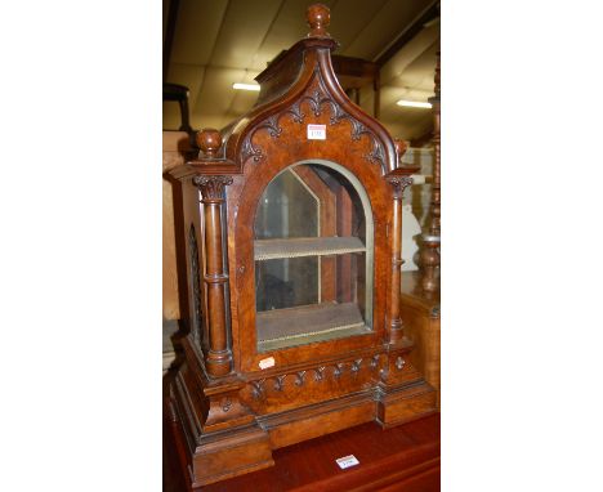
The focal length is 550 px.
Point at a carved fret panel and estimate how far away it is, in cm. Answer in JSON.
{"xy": [317, 110], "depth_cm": 80.0}
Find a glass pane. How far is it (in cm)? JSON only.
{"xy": [312, 258], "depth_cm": 93.4}
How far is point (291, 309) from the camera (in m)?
0.93
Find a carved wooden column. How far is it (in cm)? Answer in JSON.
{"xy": [214, 259], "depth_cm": 76.3}
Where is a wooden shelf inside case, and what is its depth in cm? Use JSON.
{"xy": [308, 325], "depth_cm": 88.5}
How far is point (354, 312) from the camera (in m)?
0.92
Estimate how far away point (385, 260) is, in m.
0.88
